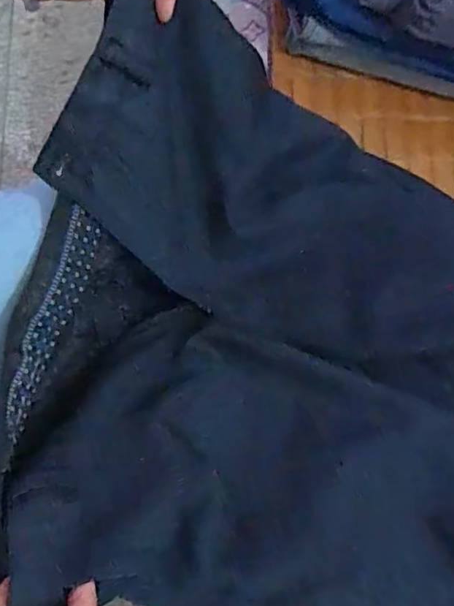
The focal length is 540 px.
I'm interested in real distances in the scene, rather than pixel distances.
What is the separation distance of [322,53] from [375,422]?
33.4 cm

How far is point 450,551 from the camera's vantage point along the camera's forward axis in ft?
1.42

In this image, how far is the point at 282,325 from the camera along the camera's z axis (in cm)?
45.3

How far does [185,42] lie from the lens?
381mm

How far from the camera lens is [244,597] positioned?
41.5cm

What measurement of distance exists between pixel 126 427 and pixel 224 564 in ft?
0.43

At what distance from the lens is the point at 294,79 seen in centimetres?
51.5

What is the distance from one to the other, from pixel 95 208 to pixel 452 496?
13.98 inches

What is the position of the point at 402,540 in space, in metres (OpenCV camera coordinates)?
(0.133, 0.183, 0.435)

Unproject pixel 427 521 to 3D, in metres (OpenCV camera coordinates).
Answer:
(0.152, 0.168, 0.437)

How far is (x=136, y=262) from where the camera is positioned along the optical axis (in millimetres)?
430

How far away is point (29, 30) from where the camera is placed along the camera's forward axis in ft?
3.38

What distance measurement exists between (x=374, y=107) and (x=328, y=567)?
0.41 m

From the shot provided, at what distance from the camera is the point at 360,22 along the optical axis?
0.47 m

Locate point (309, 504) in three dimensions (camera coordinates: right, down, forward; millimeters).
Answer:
(64, 159, 442)

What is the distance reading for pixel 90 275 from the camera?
0.41 metres

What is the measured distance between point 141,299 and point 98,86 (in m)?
0.17
